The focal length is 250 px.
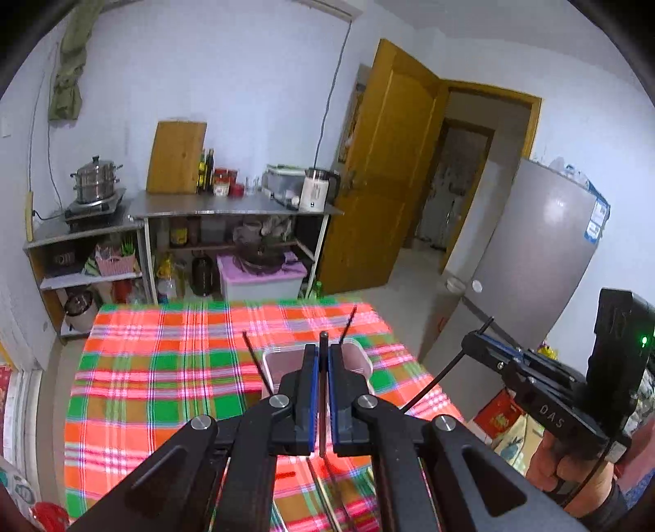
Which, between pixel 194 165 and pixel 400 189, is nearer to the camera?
pixel 194 165

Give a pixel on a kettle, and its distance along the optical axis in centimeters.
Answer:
(314, 189), 133.1 centimeters

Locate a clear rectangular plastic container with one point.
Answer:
[360,355]

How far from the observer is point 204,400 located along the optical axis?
360 mm

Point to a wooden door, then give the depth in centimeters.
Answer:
[389,164], 159.3 centimeters

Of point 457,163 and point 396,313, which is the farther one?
point 457,163

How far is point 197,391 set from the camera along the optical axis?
1.212 ft

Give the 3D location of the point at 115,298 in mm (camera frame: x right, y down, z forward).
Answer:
(-1294, 76, 1154)

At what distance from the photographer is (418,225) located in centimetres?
354.7

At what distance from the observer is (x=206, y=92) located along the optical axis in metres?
1.042

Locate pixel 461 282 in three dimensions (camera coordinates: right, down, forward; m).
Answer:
(1.691, -0.050, 2.782)

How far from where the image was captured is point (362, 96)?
141.9 centimetres

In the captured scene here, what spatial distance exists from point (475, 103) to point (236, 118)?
9.168 feet

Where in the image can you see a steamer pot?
[95, 180]

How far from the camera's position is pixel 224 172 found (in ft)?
4.511

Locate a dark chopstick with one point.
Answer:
(324, 343)

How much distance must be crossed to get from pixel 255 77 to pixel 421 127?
1229mm

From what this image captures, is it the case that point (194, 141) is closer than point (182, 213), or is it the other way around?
point (182, 213)

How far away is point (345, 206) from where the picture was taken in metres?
1.610

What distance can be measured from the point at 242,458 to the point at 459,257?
3.269 m

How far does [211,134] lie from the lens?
48.24 inches

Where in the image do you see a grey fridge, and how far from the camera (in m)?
[531, 262], 0.819 m

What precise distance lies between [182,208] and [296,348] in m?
1.061
